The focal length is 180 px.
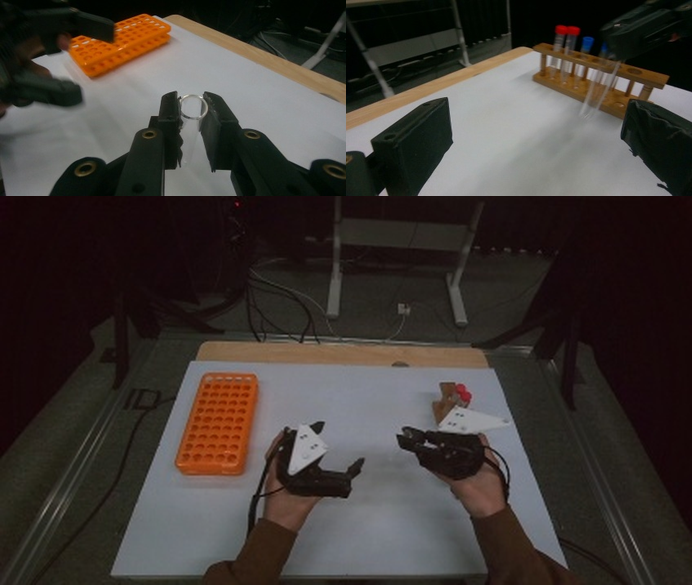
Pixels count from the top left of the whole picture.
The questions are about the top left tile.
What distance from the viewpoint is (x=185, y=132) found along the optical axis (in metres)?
0.090

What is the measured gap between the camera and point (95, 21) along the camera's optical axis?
0.613ft

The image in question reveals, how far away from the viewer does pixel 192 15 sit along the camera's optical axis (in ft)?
5.111

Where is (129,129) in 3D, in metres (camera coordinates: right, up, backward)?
(-0.073, -0.053, -0.300)

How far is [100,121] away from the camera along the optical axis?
312 millimetres

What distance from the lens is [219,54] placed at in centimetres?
44.6

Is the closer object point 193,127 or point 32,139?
point 193,127

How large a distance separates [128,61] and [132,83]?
0.285ft

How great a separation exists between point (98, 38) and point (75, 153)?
0.597 feet

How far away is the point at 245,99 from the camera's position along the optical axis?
1.110 ft

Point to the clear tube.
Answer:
(192, 107)

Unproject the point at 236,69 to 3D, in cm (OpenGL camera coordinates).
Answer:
(14.4, 6.3, -40.2)

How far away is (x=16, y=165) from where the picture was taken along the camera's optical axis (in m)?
0.263

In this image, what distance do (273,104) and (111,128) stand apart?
294 millimetres

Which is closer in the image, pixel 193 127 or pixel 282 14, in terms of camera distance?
pixel 193 127

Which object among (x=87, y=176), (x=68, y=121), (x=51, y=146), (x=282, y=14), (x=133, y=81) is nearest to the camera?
(x=87, y=176)

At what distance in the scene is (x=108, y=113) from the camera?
325mm

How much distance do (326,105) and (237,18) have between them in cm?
133.5
